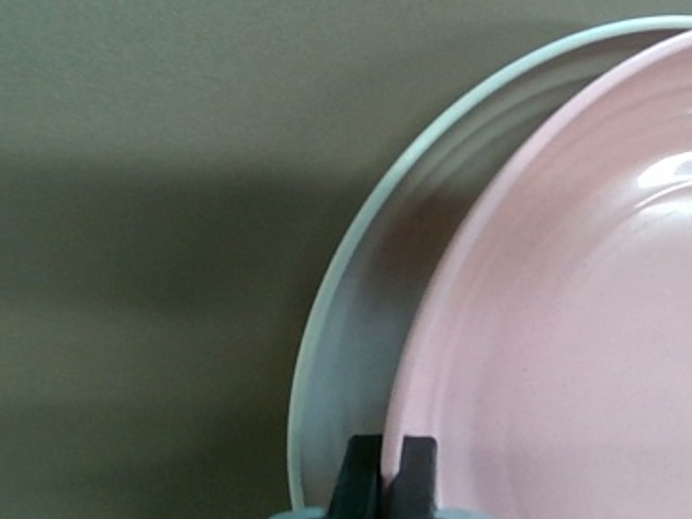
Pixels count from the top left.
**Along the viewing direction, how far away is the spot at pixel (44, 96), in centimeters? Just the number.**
16.5

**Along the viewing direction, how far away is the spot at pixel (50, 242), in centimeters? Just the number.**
17.3

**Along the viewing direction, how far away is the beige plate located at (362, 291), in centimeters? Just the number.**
18.6

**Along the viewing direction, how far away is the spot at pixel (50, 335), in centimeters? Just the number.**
17.8

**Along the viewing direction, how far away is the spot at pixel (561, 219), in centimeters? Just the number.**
16.5

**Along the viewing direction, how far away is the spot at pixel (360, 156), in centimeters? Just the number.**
18.4

